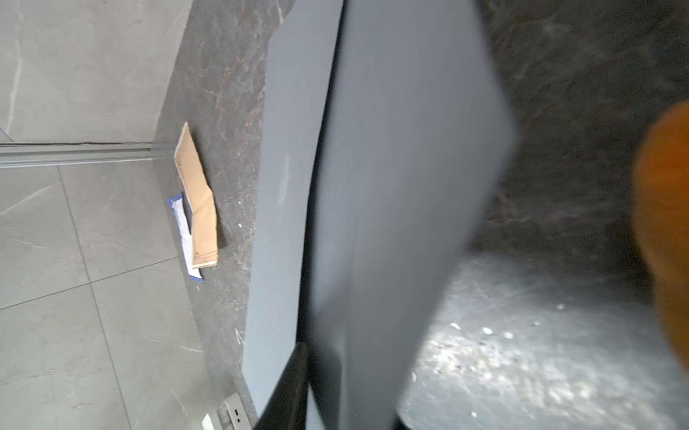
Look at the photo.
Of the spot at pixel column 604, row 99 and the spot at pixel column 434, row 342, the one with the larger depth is the spot at pixel column 434, row 342.
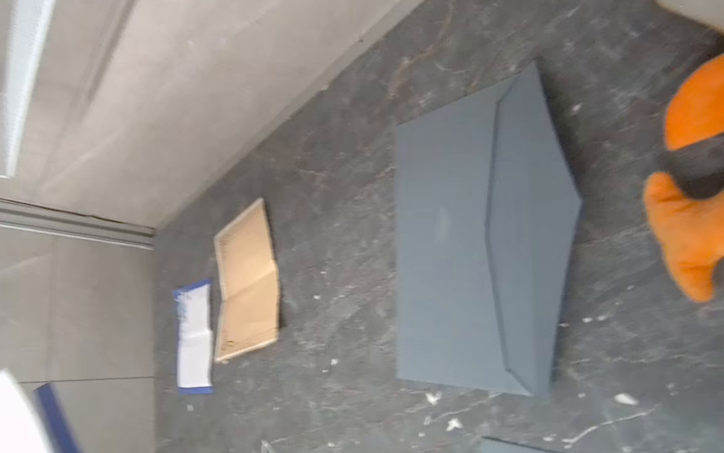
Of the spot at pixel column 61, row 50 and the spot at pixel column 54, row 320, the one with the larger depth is the spot at pixel column 54, row 320.
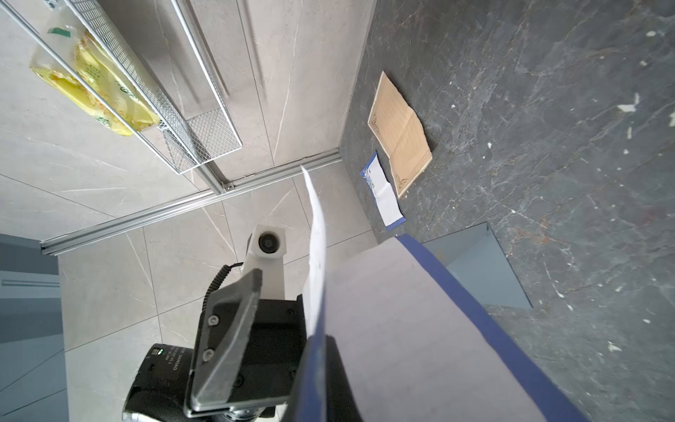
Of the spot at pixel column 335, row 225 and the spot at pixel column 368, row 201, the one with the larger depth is the spot at pixel column 335, row 225.
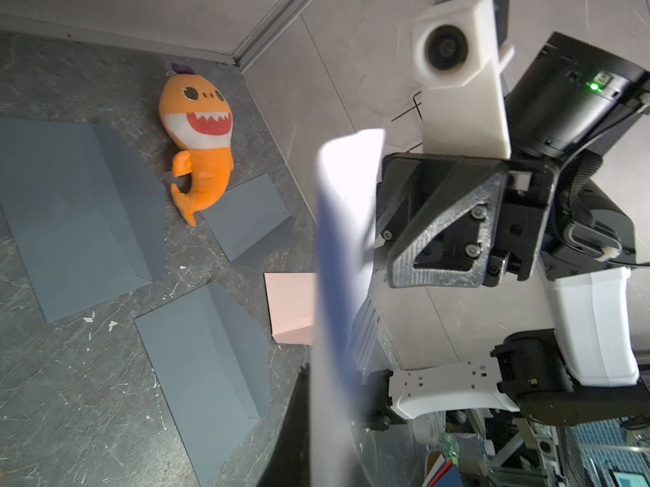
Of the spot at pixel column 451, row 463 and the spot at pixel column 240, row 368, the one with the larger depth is the spot at pixel column 451, row 463.
